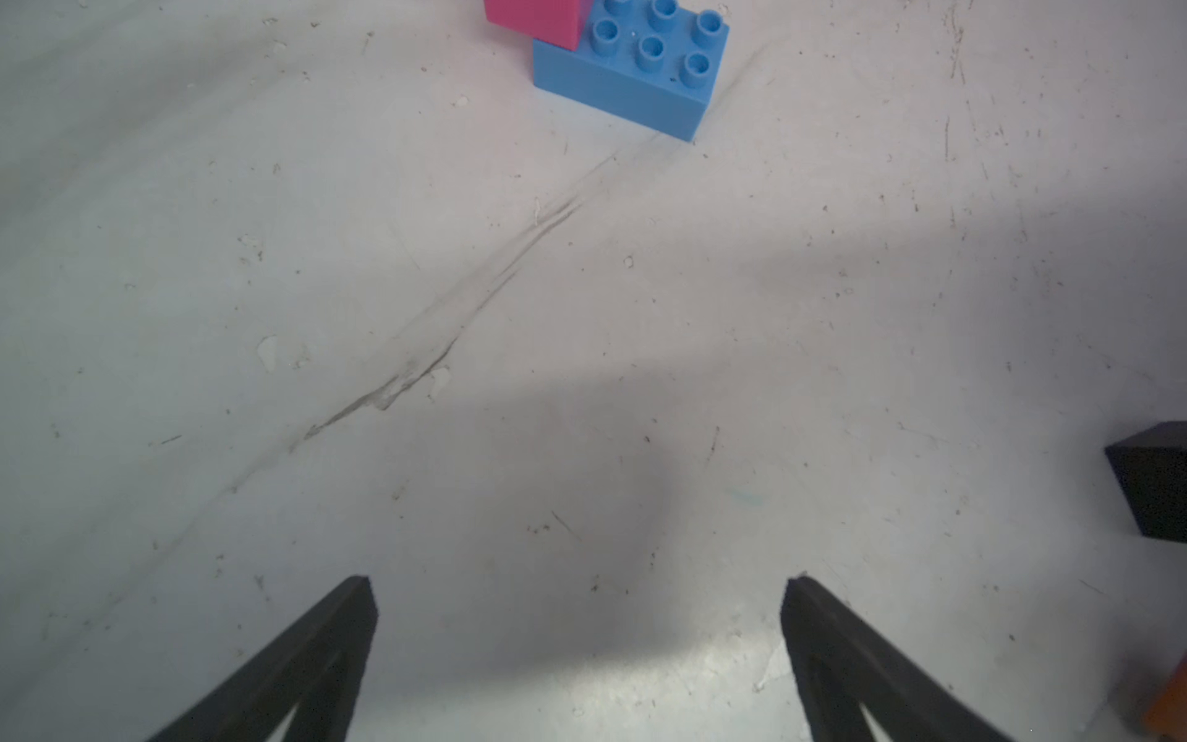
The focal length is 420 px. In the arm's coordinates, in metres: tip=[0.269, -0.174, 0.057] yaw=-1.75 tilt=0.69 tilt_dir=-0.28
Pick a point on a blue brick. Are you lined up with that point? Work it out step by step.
Blue brick: at (645, 63)
Spot straight below the gripper: (574, 563)
Error right in the picture ≈ 0.021 m
Error up in the picture ≈ 0.150 m
Picture right, in the arm's axes = (cos(yaw), sin(yaw)) = (cos(-1.75), sin(-1.75)) = (-0.178, -0.984)
Picture up, in the arm's axes = (-sin(yaw), cos(yaw)) = (0.984, -0.178)
Move = error right * picture right + error up * picture up = 0.021 * (-0.178, -0.984) + 0.150 * (0.984, -0.178) = (0.144, -0.047) m
Target = tip + move = (0.269, -0.174) + (0.144, -0.047) = (0.413, -0.221) m
Distance to move = sqrt(0.144^2 + (-0.047)^2) = 0.151 m
Lined up (within 0.02 m)? 0.151 >= 0.02, so no
